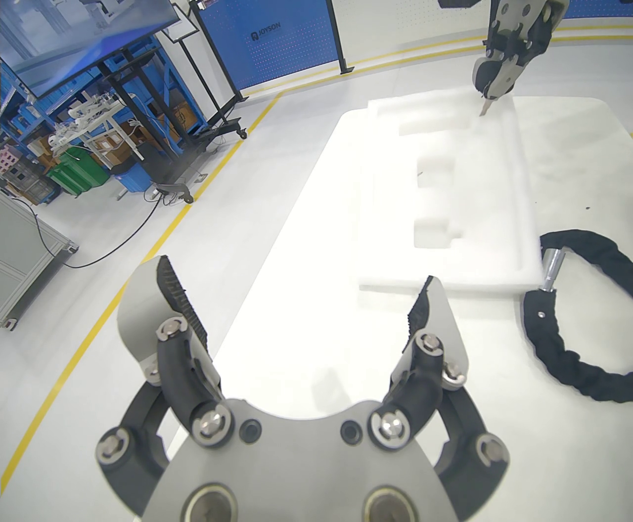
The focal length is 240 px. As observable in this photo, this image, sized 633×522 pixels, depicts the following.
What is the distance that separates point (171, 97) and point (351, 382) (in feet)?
10.915

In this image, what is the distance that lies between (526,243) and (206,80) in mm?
3740

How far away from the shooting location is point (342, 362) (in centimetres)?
28.6

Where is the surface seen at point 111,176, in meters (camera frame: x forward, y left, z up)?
(3.242, 2.732, 1.269)

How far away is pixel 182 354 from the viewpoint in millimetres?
76

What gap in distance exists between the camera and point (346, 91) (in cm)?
228.7

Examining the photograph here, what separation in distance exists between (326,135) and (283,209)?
85.0cm

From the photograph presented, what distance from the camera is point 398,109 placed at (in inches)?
15.07

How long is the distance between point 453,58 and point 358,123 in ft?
7.867

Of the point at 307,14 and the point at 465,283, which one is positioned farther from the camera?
the point at 307,14

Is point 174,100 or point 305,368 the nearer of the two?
point 305,368

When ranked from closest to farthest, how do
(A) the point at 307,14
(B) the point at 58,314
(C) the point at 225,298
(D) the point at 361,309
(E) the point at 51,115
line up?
(D) the point at 361,309, (C) the point at 225,298, (B) the point at 58,314, (A) the point at 307,14, (E) the point at 51,115

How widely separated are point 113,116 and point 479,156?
2920 millimetres

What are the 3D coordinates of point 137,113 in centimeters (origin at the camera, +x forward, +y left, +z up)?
(181.8, 133.3, 122.9)

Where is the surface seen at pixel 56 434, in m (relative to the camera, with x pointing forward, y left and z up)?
(1.088, 1.285, -0.882)

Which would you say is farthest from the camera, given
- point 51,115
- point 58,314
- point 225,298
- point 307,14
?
point 51,115

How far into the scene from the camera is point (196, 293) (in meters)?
1.313

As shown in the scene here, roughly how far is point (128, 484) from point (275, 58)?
12.288 feet

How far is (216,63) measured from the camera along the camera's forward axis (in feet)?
9.747

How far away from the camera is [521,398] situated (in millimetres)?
215

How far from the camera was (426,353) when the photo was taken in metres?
0.079

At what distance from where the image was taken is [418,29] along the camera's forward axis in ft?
7.095

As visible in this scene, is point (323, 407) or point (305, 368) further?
point (305, 368)
